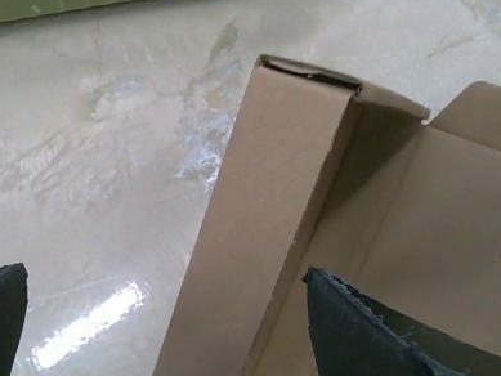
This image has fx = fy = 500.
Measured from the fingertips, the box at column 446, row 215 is 16.5 cm away.
